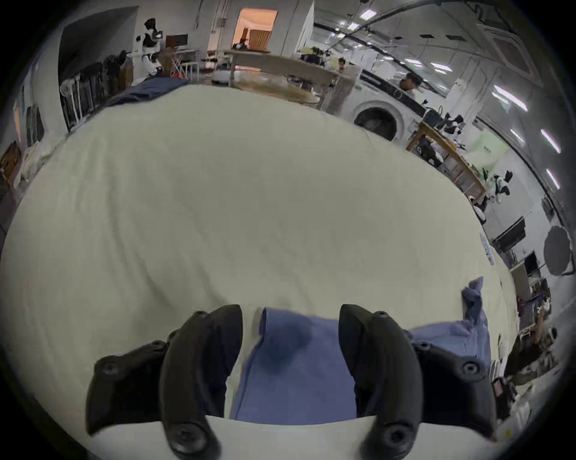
So how far away from us is the point at (406, 144) in this picture?
About 102.4 centimetres
Quick one: depth of the point at (292, 248)?
About 18.8 centimetres
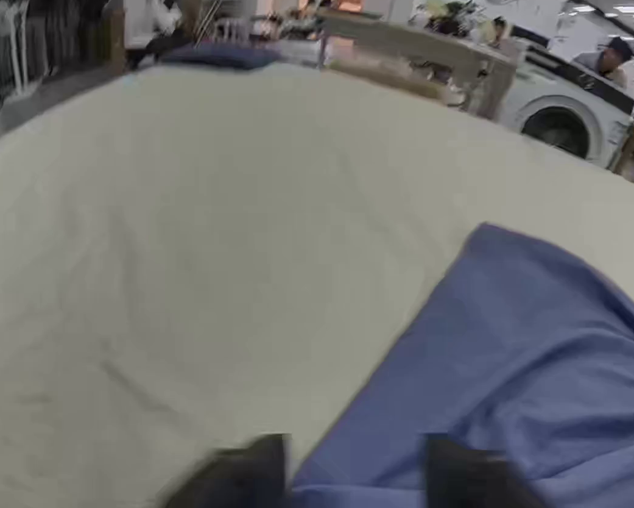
So how far away from us is the point at (560, 297) in this picture?
About 31.3 centimetres
Quick one: depth of the point at (535, 193)?
About 52.3 centimetres
